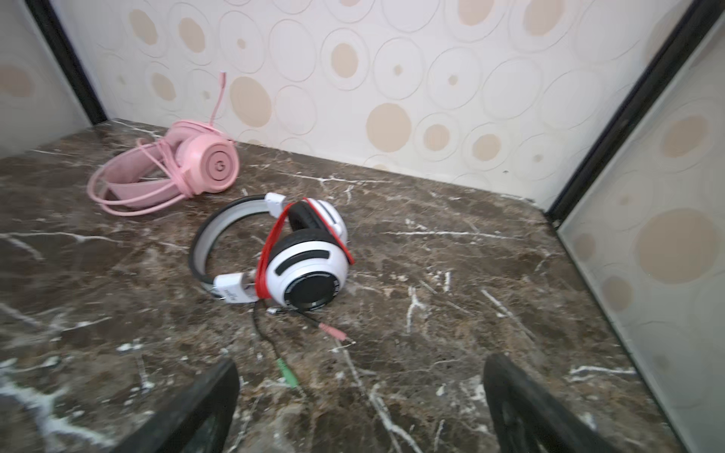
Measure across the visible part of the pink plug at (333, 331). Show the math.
Physical size ≈ 3.8 cm
Edges: (319, 323), (346, 339)
Size in the image = sqrt((346 - 319)^2 + (339 - 323)^2) = 31 px
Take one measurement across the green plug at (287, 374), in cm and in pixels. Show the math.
Physical size ≈ 3.5 cm
Edges: (277, 359), (296, 387)
Size in the image = sqrt((296 - 277)^2 + (387 - 359)^2) = 34 px
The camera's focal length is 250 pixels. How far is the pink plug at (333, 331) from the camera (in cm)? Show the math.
Depth = focal length * physical size / size in the image = 250 * 3.8 / 31 = 30.6 cm
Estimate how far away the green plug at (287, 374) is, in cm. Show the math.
Depth = focal length * physical size / size in the image = 250 * 3.5 / 34 = 25.7 cm
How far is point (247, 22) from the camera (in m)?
0.51
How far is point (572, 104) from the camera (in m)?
0.49
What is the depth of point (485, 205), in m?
0.56
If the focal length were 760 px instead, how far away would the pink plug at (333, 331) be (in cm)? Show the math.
Depth = focal length * physical size / size in the image = 760 * 3.8 / 31 = 93.2 cm
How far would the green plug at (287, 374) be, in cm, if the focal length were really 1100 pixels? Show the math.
Depth = focal length * physical size / size in the image = 1100 * 3.5 / 34 = 113.2 cm
